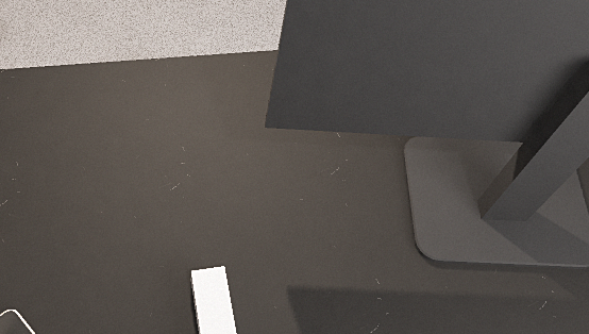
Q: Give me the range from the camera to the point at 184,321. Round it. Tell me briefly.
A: 72 cm.
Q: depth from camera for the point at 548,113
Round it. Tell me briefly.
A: Depth: 67 cm.
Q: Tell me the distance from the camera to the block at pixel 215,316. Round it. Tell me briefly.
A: 69 cm, roughly.
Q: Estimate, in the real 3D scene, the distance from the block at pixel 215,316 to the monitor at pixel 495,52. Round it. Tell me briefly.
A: 37 cm or so.
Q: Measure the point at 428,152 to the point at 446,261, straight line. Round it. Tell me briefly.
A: They're about 14 cm apart.
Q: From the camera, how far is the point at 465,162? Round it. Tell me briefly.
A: Roughly 86 cm.
